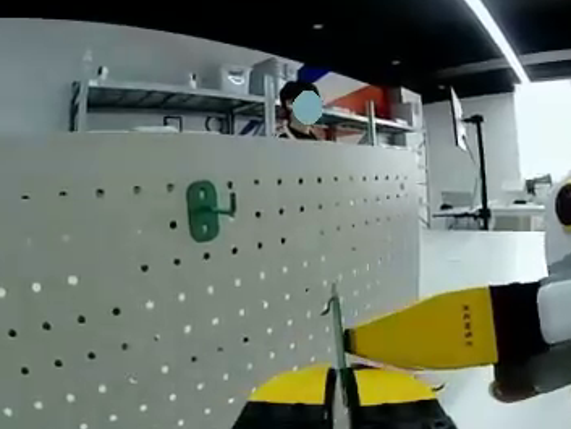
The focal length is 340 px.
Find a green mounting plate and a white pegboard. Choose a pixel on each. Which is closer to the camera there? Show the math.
Green mounting plate: at (204, 209), depth ≈ 23.8 cm
White pegboard: at (57, 329), depth ≈ 14.8 cm
Comparison: 14.8 < 23.8
Answer: white pegboard
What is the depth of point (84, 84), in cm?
155.7
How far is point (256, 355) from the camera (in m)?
0.272
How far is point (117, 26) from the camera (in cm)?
209.1
